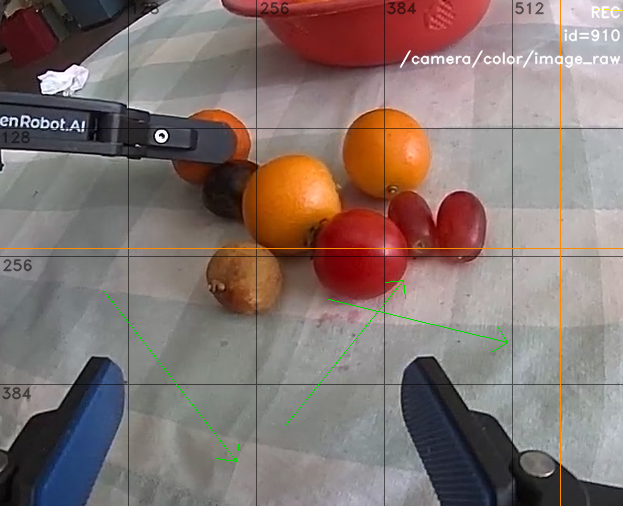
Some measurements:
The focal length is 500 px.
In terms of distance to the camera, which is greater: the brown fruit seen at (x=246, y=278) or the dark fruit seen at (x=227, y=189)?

dark fruit

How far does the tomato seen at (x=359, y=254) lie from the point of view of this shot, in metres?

0.165

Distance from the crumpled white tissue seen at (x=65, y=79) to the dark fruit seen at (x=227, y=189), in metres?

0.296

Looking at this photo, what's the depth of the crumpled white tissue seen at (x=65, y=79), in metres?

0.400

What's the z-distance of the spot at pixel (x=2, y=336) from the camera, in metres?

0.218

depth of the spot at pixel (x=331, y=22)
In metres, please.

0.234

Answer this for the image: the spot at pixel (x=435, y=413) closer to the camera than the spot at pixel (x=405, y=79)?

Yes.

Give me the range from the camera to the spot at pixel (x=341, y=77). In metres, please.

0.285

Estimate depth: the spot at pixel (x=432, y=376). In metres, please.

0.103

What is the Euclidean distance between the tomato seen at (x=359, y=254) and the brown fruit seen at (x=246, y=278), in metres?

0.042

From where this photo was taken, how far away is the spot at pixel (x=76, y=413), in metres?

0.086

